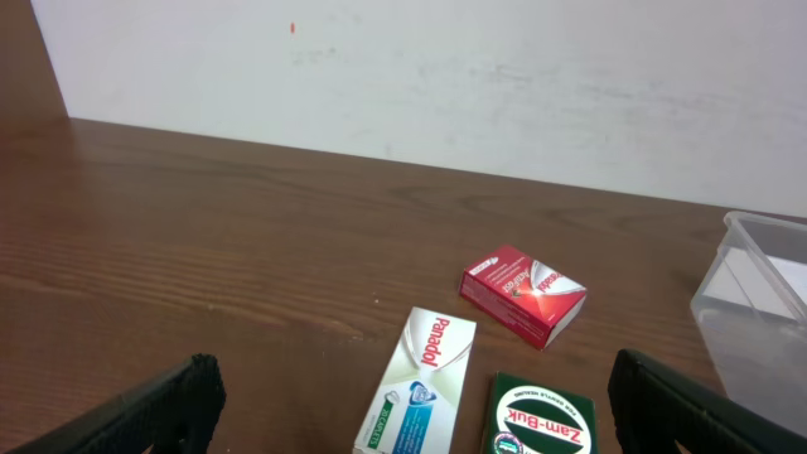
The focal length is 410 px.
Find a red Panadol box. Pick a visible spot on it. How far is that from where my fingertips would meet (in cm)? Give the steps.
Where the fingertips would meet: at (402, 373), depth ≈ 9.5 cm
Red Panadol box: at (517, 289), depth ≈ 34.3 cm
Ahead = object depth − fingertip depth = 34.3 − 9.5 = 24.8 cm
Right of the fingertips ≈ 9.4 cm
Down from the fingertips ≈ 1.7 cm
Total distance = √(ahead² + right² + down²) = √(24.8² + 9.4² + 1.7²) = 26.6 cm
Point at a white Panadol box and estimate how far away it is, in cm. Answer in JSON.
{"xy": [407, 428], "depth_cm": 23.1}
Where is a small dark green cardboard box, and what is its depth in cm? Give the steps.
Position in the image: (542, 423)
Opposite edges: (488, 413), (594, 413)
Apparent size = 594 − 488 = 106 px
True size ≈ 6.8 cm
Depth = focal length × true size ÷ apparent size = 410 × 6.8 ÷ 106 = 26.3 cm
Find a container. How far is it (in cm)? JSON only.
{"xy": [749, 309], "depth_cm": 29.9}
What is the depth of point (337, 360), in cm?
29.9
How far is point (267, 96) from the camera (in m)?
0.578
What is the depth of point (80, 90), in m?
0.597
